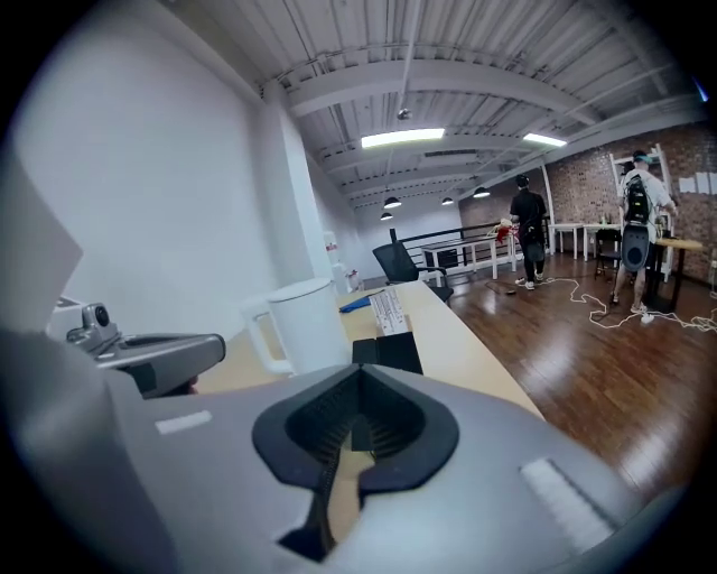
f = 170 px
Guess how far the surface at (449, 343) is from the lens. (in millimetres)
The surface at (449, 343) sits about 382 mm away.
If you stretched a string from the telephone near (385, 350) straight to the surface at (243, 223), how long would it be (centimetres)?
Somewhere around 114.0 cm.
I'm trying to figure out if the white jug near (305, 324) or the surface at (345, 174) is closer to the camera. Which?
Going with the white jug near (305, 324).
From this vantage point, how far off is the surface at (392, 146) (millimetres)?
About 2747 mm from the camera.
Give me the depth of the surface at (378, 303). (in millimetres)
About 442 mm.
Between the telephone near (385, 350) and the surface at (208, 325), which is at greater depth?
Farther: the surface at (208, 325)
